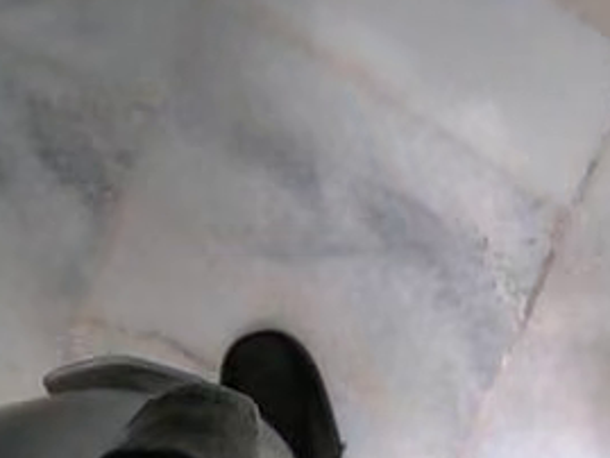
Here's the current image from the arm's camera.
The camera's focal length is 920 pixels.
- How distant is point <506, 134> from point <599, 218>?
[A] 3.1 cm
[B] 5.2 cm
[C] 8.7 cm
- C
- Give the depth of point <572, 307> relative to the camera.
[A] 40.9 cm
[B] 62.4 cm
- B
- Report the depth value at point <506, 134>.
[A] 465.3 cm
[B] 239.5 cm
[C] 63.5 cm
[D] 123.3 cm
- C
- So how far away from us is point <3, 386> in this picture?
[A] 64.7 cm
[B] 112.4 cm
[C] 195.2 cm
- A
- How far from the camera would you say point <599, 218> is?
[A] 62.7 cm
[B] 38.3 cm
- A
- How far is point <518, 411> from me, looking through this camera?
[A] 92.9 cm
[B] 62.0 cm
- B
